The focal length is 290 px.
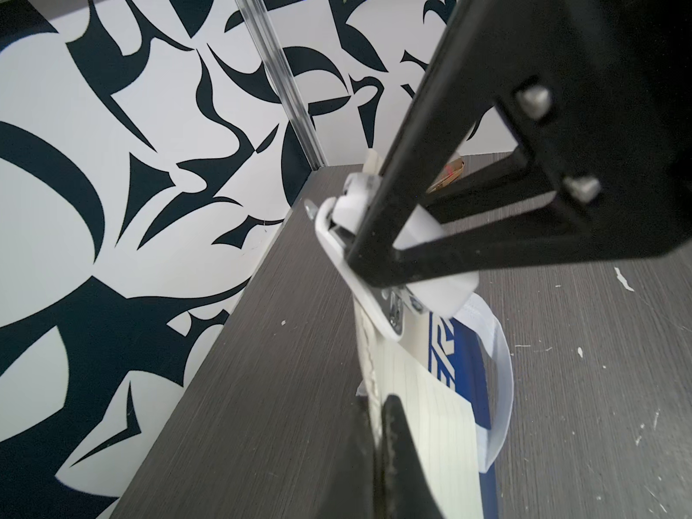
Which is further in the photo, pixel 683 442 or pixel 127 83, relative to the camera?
pixel 127 83

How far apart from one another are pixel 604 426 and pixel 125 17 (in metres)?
0.693

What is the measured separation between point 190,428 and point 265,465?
12.8 cm

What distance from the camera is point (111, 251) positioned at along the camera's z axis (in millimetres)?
383

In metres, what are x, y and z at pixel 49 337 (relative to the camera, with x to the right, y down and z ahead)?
(-0.306, 0.075, 0.335)

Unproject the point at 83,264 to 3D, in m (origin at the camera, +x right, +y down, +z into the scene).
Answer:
(-0.296, 0.005, 0.360)

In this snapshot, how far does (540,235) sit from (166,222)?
0.482 meters

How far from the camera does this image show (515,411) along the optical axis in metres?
0.286

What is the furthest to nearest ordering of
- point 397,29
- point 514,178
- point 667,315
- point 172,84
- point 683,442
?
point 397,29 > point 172,84 > point 667,315 > point 683,442 > point 514,178

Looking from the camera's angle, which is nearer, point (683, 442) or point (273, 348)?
point (683, 442)

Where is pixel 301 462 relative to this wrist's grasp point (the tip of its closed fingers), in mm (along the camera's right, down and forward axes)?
(-56, 160, 234)

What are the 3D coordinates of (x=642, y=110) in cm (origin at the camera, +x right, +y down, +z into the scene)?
(5.5, -2.6, 4.8)

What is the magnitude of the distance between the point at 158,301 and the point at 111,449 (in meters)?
0.166

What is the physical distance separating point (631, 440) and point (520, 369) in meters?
0.099

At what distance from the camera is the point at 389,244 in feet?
0.286

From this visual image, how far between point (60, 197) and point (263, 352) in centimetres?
28.5

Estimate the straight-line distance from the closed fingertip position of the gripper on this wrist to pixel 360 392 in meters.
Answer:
0.267

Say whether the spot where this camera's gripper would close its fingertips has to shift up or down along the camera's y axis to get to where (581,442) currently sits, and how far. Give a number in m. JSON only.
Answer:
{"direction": "down", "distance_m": 0.112}

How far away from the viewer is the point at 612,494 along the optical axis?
228 mm

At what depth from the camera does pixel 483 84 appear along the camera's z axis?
5.4 centimetres

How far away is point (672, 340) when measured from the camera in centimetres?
27.4

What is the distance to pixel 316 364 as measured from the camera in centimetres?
39.8

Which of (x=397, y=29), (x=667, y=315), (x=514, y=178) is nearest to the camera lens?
(x=514, y=178)

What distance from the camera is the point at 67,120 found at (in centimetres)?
34.8

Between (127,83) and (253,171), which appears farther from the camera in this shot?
(253,171)

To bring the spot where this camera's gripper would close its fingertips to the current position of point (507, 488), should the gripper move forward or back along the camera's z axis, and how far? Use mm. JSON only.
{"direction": "forward", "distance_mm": 158}

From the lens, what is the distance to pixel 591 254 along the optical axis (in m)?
0.066
